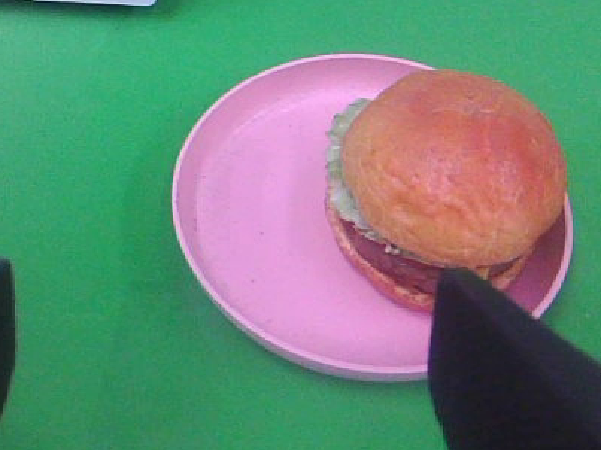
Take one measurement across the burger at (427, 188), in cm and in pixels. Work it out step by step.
True size ≈ 11.1 cm
Edge pixels: (328, 218), (561, 149)
Apparent size = √((561 − 328)² + (218 − 149)²) = 243 px
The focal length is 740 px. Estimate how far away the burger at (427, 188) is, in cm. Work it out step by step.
Distance from the camera = focal length × true size / apparent size = 740 × 11.1 / 243 = 33.8 cm
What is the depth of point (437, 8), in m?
0.540
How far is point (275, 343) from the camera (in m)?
0.347
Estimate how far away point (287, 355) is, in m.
0.350
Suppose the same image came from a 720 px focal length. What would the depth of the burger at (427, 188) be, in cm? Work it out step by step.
Distance from the camera = focal length × true size / apparent size = 720 × 11.1 / 243 = 32.9 cm
